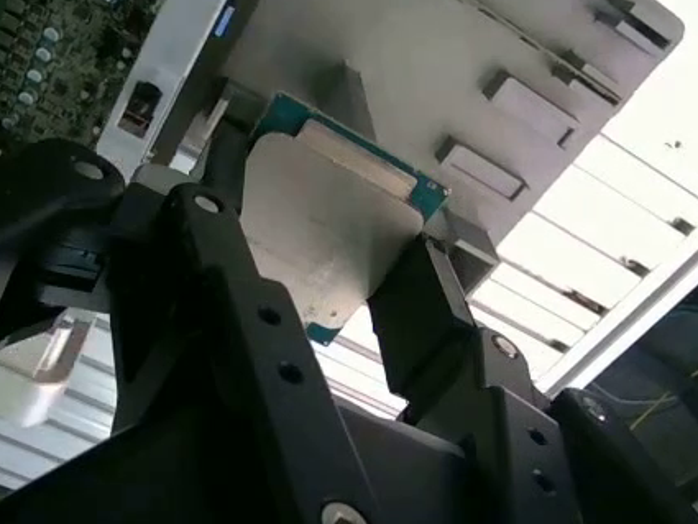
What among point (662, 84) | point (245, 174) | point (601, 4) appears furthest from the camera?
point (662, 84)

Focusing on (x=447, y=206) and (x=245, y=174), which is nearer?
(x=245, y=174)

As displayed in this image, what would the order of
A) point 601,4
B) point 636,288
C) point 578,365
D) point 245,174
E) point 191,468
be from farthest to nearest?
point 578,365 → point 636,288 → point 601,4 → point 245,174 → point 191,468

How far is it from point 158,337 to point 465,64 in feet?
1.07

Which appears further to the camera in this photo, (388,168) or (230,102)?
(230,102)

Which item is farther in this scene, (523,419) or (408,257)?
(408,257)

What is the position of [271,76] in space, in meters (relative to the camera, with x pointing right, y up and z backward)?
(-0.045, 0.108, -0.373)

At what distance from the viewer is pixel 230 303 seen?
3.30 inches

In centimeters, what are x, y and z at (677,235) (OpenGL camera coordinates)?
(22.0, 1.8, -46.0)

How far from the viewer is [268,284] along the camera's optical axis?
0.09 m

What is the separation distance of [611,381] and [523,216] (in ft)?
4.43

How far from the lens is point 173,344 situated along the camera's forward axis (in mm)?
92

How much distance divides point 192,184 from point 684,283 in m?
0.45

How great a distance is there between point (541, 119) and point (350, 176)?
28.1 cm

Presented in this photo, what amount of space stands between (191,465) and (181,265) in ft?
0.11

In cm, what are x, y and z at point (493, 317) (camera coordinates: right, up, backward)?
(10.4, -4.0, -48.8)

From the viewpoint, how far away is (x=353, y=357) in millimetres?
500

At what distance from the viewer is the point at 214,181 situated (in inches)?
4.80

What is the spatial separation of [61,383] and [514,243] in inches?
11.93

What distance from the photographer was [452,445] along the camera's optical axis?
0.10 meters

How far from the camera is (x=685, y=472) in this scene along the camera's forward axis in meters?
1.85

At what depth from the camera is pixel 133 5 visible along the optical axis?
0.33m

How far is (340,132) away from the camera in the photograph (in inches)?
5.39
